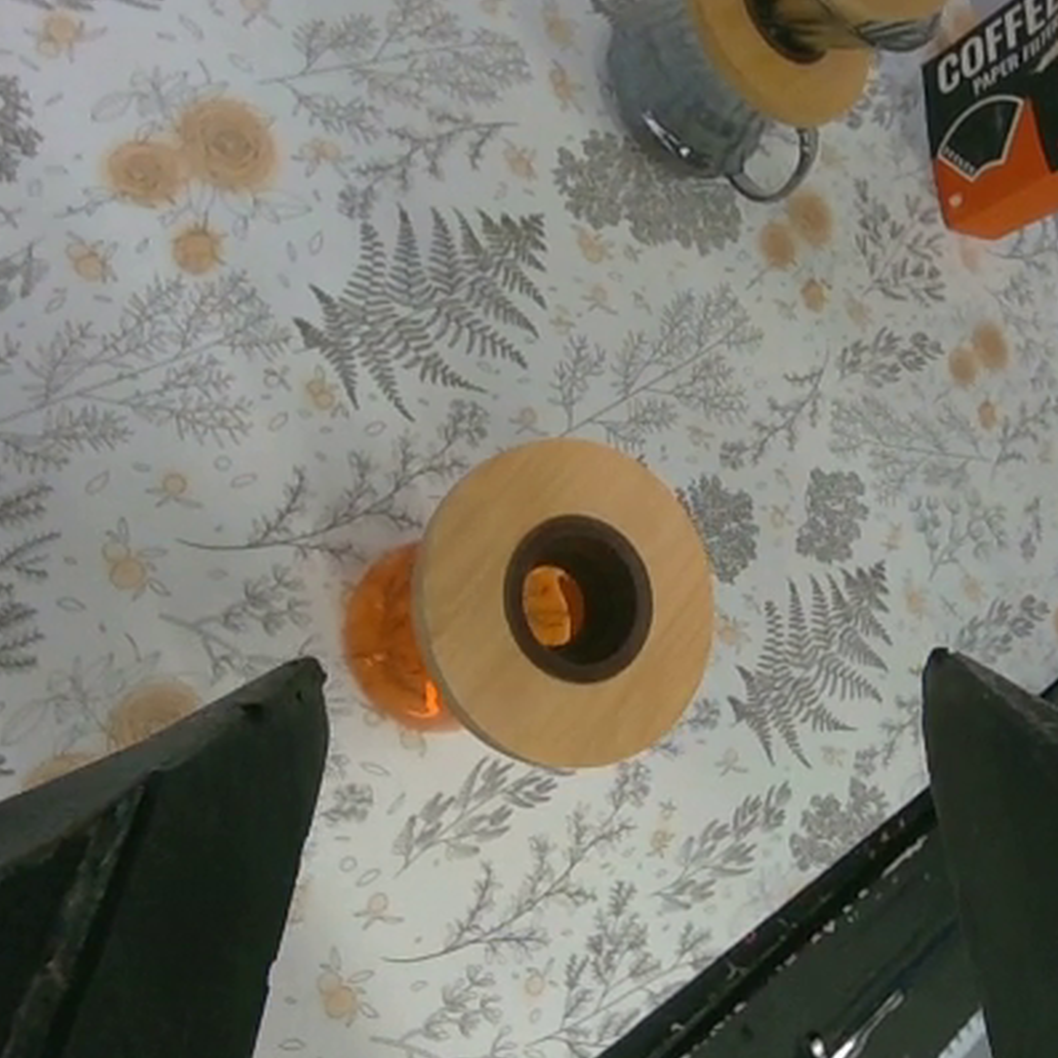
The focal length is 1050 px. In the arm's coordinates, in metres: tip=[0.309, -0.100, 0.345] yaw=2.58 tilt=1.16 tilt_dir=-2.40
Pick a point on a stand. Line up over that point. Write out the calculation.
Stand: at (465, 598)
Where the gripper would land: (210, 745)
Offset right in the image ≈ 0.056 m
Offset up in the image ≈ 0.046 m
Image right, in the arm's axes = (cos(yaw), sin(yaw)) = (cos(2.58), sin(2.58)) = (-0.846, 0.533)
Image up, in the arm's axes = (-sin(yaw), cos(yaw)) = (-0.533, -0.846)
Move = offset right * image right + offset up * image up = 0.056 * (-0.846, 0.533) + 0.046 * (-0.533, -0.846) = (-0.072, -0.009) m
Goal = tip + move = (0.309, -0.100) + (-0.072, -0.009) = (0.237, -0.109) m
Length of the move = sqrt((-0.072)^2 + (-0.009)^2) = 0.073 m
Lined up before moving (within 0.02 m)? 0.073 >= 0.02, so no
